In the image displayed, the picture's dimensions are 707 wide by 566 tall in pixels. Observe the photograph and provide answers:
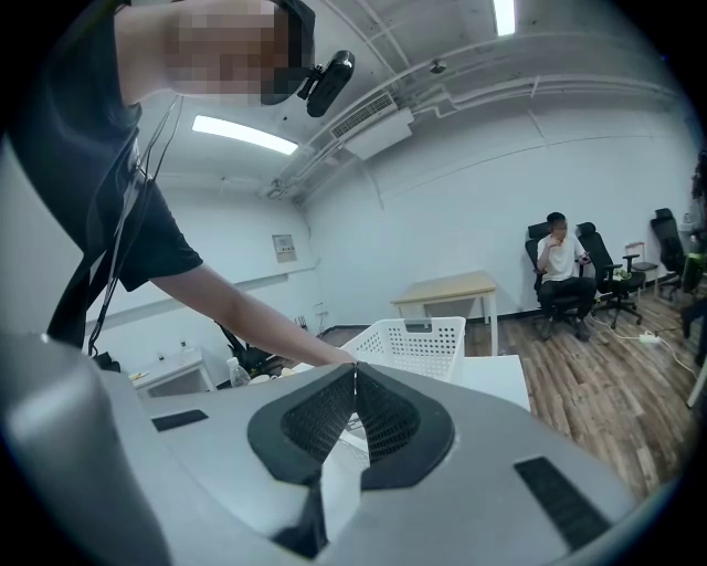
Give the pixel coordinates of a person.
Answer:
(563, 266)

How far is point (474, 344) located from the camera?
1638mm

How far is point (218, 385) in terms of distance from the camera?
1.84 meters

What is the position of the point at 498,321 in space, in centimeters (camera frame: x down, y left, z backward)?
(54.0, -200.3, -187.3)

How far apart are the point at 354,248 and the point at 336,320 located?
1.64 m

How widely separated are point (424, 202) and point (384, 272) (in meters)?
1.26

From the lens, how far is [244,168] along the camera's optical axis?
6.991 feet

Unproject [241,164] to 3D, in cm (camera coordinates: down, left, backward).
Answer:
(-190.0, 182.0, -204.7)

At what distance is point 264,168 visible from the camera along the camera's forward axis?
2366 millimetres

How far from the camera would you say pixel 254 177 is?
7.472 ft

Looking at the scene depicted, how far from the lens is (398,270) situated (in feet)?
8.71

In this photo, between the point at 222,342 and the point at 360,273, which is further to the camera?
the point at 360,273

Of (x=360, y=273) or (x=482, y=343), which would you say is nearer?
(x=482, y=343)

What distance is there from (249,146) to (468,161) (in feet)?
10.18

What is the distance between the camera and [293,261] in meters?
3.22

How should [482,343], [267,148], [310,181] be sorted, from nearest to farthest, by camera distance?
[482,343], [267,148], [310,181]

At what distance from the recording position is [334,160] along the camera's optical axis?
2.60 meters

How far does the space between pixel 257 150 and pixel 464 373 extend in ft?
10.79
